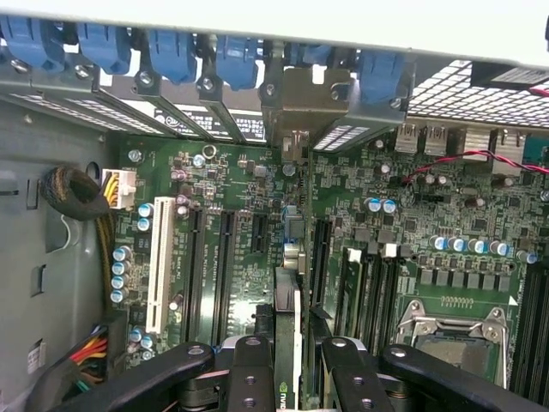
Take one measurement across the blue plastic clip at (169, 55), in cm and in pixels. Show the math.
Real size ~ 1.2 cm
Edges: (150, 58), (194, 53)
Size in the image = sqrt((194 - 150)**2 + (58 - 53)**2) = 44 px
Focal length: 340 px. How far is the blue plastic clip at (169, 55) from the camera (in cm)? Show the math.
Distance from the camera = focal length * real size / size in the image = 340 * 1.2 / 44 = 9.3 cm
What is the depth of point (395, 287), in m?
0.222
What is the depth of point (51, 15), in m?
0.068
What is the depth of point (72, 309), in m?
0.193
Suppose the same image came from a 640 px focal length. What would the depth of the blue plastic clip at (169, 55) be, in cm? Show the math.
Distance from the camera = focal length * real size / size in the image = 640 * 1.2 / 44 = 17.5 cm
